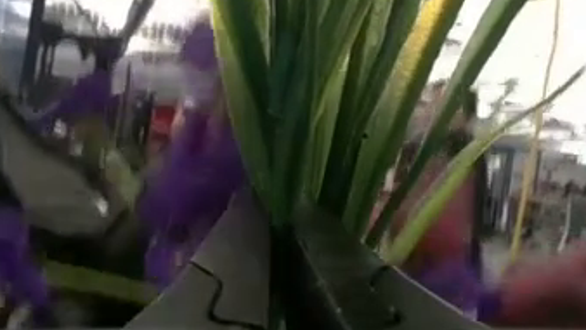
### If I'm looking through this camera, how far away is point column 215, row 270 in centimeters? Round it. Leave out the unit.
7

### Say which is nearer to the lens: point column 30, row 202 or point column 293, row 85.
point column 293, row 85

### is point column 273, row 197 behind point column 559, row 197 depth-wise
Yes or no?
no

### quick check: point column 165, row 311 or point column 297, row 105 closer to cam?
point column 165, row 311

### dist point column 165, row 311 to point column 30, row 202 in centimeters? Round it. Leave out the unit.
29

### how far point column 297, row 105 from point column 215, row 270
Answer in centimeters. Round it. Leave out the unit.
4

